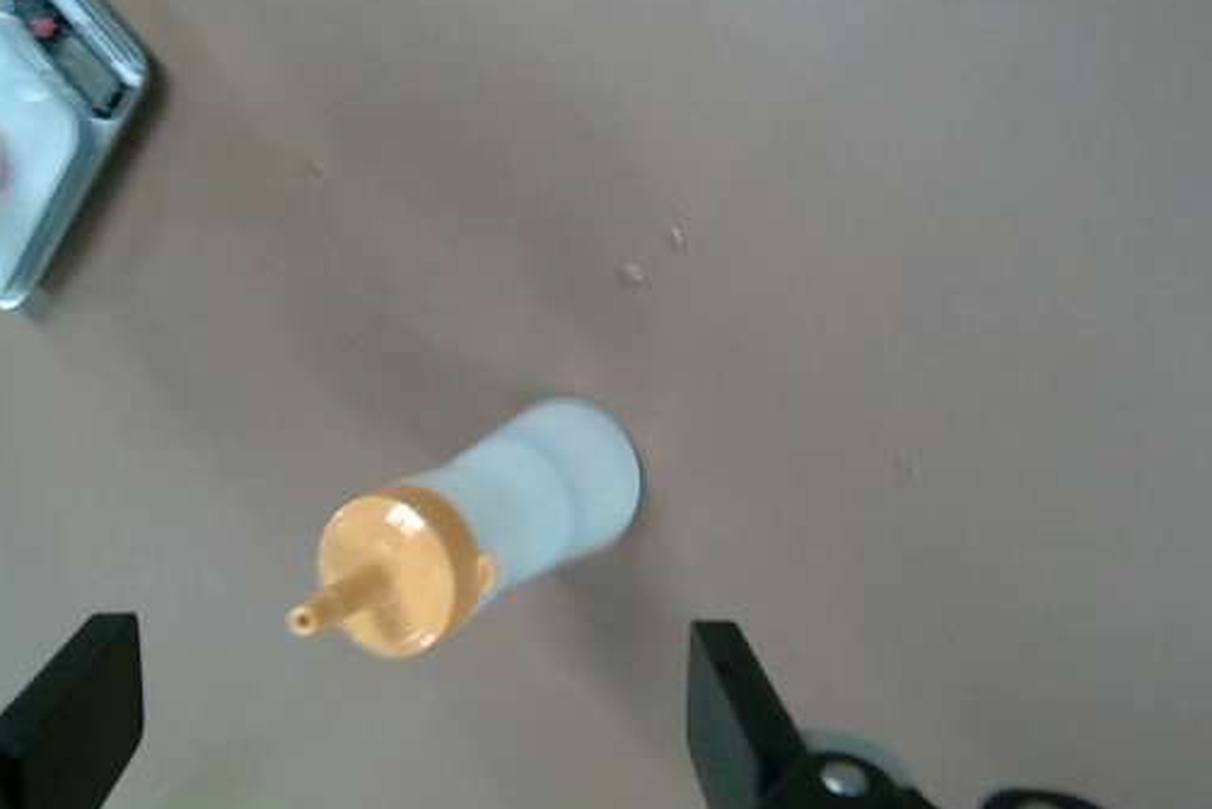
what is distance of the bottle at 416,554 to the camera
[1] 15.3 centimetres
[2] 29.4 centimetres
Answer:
[2]
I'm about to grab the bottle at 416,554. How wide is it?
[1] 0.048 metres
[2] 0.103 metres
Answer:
[1]
